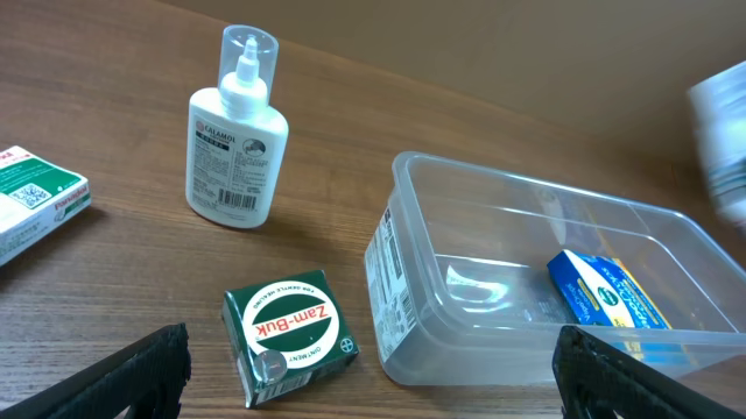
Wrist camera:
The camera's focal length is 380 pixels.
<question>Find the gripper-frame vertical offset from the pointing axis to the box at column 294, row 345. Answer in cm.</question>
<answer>down: 9 centimeters</answer>
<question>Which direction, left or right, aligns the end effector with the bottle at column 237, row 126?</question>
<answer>left</answer>
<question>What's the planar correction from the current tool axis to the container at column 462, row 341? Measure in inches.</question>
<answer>right: 2 inches, then down: 3 inches</answer>
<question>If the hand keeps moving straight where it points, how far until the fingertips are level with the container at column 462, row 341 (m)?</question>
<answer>0.07 meters</answer>
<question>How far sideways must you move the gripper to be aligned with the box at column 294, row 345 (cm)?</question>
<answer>left: 4 centimeters</answer>
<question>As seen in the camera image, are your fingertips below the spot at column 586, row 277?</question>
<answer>yes</answer>
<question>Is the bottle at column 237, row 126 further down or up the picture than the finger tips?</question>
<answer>up</answer>
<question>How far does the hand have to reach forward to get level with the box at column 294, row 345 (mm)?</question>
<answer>85 millimeters</answer>
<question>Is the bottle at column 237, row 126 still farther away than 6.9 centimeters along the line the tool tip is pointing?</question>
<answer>yes</answer>
